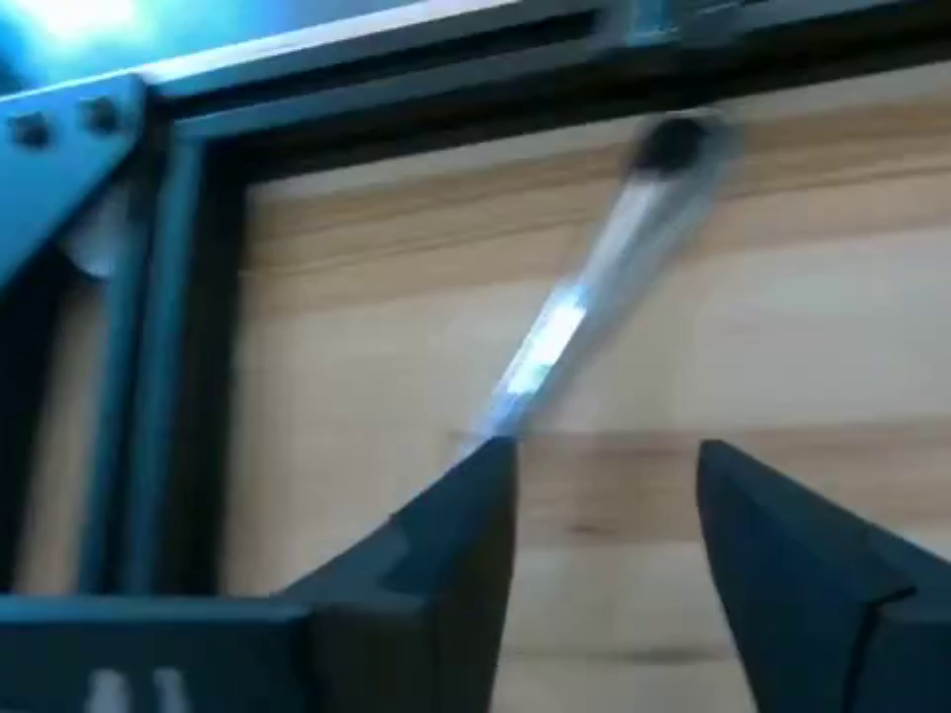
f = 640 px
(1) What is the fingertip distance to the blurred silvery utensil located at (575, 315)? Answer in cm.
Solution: 5.2 cm
